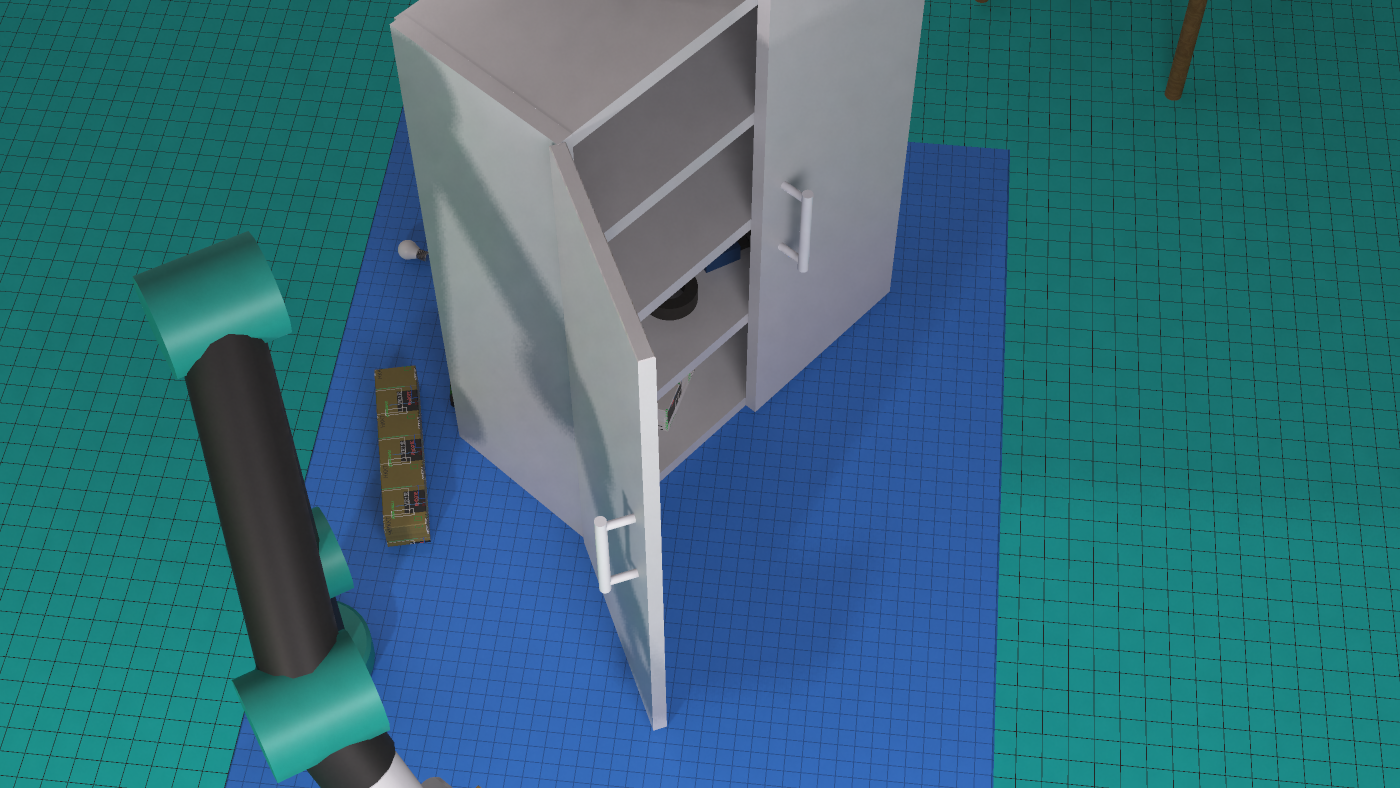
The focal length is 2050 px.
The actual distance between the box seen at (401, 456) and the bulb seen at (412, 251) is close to 0.29 metres.
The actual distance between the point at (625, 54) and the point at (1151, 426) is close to 1.56 metres.
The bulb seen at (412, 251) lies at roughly 2.33 metres from the camera.
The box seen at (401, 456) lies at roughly 2.14 metres from the camera.
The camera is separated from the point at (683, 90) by 1.87 metres.
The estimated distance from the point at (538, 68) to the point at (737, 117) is 0.24 metres.
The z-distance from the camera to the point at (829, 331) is 2.24 metres.
